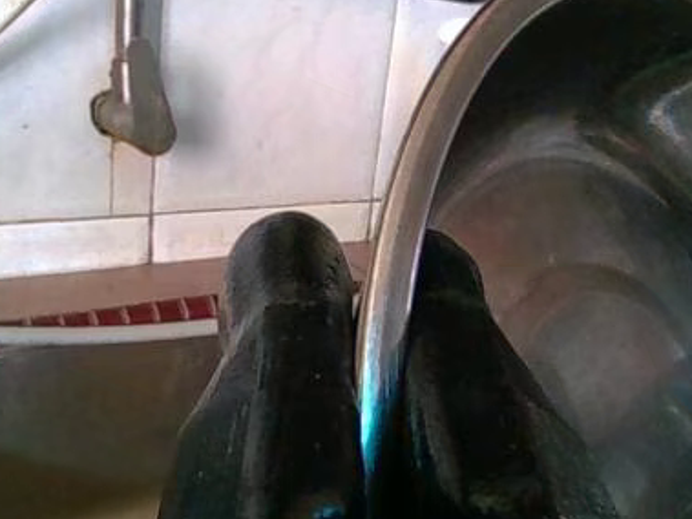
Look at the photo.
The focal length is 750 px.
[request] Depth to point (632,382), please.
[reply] It's about 7.0 inches away.
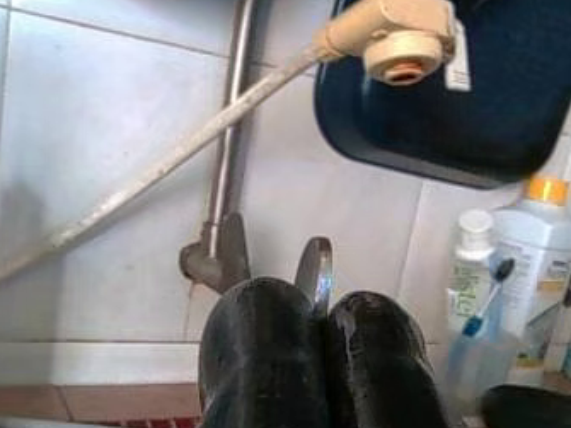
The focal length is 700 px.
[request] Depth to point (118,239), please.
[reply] It's about 20.6 inches away.
